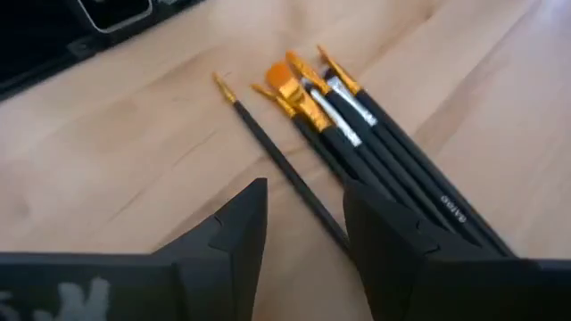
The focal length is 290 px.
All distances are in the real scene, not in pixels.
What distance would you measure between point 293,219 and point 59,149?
0.417 ft

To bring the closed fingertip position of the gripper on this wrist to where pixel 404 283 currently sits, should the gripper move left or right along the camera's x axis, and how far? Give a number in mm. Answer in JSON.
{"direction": "right", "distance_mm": 17}

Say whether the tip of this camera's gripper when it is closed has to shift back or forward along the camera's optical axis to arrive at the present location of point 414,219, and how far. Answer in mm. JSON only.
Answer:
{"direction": "back", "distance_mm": 35}

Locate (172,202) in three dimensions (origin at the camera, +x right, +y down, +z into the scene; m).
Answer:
(-0.048, 0.018, 0.125)

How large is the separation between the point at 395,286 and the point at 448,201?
0.063 meters

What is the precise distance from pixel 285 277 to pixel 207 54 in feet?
0.484

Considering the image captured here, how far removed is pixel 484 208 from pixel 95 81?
0.719ft

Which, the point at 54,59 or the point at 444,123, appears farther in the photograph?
the point at 54,59

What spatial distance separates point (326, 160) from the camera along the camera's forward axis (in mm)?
131

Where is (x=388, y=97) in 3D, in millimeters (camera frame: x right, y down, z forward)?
(56, -34, 154)

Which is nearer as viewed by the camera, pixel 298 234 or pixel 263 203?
pixel 263 203

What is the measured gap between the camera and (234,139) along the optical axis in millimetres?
144

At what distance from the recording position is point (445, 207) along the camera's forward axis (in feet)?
0.374

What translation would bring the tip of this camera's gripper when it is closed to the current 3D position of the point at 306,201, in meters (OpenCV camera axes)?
(-0.001, -0.002, 0.012)

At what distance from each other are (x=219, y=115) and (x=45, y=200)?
0.290 ft

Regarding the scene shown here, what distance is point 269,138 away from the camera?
0.143 metres

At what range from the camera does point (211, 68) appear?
0.178 m

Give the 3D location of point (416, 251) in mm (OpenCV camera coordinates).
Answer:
(28, 19, 60)

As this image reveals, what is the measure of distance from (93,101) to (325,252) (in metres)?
0.157

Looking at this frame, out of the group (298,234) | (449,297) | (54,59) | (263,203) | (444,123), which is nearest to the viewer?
(449,297)

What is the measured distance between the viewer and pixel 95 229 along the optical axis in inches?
4.73

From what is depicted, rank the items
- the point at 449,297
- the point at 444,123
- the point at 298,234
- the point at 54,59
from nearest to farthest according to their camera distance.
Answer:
the point at 449,297 → the point at 298,234 → the point at 444,123 → the point at 54,59

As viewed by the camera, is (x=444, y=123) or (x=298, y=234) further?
(x=444, y=123)

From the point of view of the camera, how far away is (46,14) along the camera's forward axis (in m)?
0.205

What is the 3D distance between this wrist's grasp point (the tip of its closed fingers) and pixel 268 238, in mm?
20

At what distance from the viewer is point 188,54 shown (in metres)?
0.189

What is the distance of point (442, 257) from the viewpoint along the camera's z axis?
0.187ft
